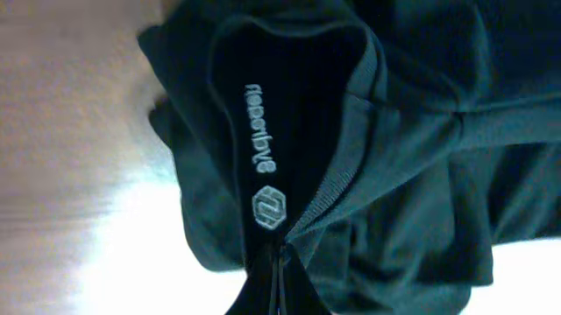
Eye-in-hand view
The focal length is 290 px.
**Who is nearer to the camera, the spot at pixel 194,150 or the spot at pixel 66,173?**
The spot at pixel 194,150

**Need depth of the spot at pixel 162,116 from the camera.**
Approx. 21.6 centimeters

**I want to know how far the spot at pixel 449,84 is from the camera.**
Approx. 19.1 centimeters

